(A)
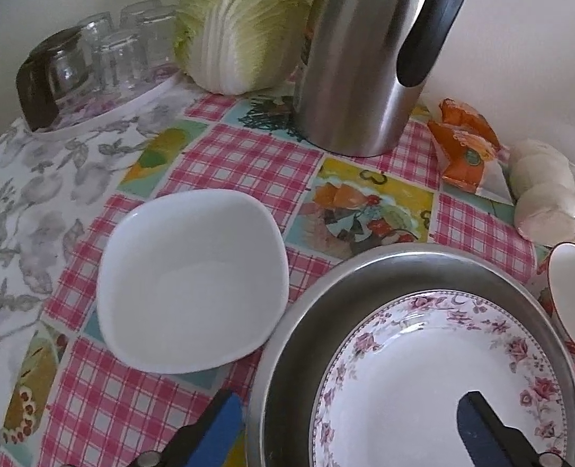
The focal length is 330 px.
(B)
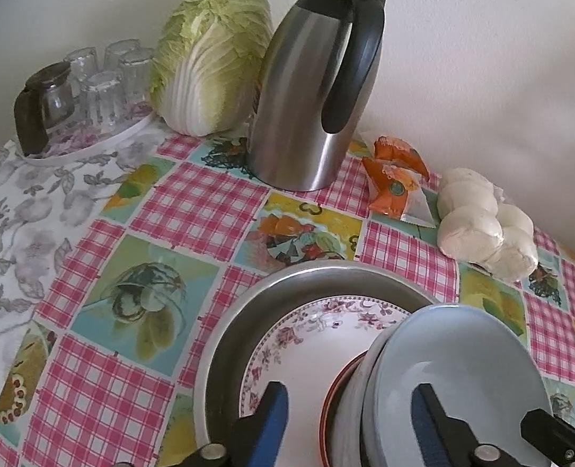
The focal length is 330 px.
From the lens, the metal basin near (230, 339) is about 0.205 metres away.
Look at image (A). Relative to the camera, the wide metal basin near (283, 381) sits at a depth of 0.141 metres.
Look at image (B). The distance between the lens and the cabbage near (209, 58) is 0.325 metres.
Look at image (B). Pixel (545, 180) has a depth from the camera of 0.450 metres.
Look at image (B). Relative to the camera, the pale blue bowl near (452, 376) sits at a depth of 0.144 metres.
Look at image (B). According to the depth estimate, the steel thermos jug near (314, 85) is 0.306 metres from the camera.
